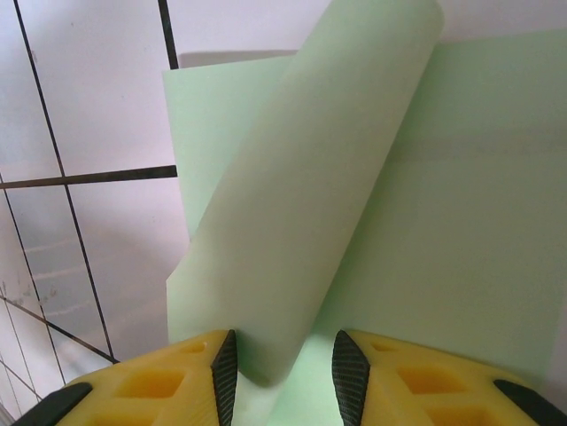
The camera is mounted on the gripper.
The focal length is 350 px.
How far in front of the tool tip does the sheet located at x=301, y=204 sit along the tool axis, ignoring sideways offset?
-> 0.7 cm
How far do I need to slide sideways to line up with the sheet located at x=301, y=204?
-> 0.2 cm to the right
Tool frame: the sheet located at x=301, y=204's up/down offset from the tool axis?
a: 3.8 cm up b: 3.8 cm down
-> a: 3.8 cm up
